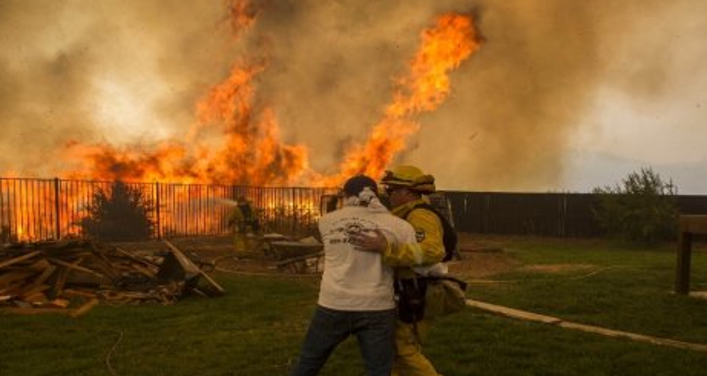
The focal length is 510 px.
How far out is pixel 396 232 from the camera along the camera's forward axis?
3.69 metres

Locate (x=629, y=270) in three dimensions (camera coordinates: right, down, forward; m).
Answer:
(7.40, 2.22, 13.61)

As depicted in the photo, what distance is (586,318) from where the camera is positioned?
7.88m

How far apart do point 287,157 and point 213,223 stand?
7.96m

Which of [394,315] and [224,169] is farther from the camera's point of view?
[224,169]

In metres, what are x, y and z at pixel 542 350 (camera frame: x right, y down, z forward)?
(2.24, 1.93, 6.00)

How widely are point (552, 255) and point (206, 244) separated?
1335 centimetres

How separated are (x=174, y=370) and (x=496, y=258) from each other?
13761 millimetres

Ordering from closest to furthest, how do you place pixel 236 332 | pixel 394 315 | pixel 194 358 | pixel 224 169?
pixel 394 315 < pixel 194 358 < pixel 236 332 < pixel 224 169

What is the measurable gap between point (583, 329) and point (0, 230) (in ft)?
65.0

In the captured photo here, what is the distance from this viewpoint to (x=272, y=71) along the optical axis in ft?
98.8

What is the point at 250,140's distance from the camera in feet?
96.0

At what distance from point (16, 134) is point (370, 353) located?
25.1 m

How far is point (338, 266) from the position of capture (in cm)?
375

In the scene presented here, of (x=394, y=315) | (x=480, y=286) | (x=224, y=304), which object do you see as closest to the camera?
(x=394, y=315)

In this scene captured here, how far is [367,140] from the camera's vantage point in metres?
29.7

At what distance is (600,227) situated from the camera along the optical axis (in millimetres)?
24935

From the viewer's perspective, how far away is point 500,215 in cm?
2696

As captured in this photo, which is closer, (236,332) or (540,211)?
(236,332)

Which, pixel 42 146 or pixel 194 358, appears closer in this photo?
pixel 194 358

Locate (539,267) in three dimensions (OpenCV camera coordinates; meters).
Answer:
(5.30, 2.28, 14.51)

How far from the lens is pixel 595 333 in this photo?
685 cm

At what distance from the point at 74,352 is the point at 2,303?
3872 mm
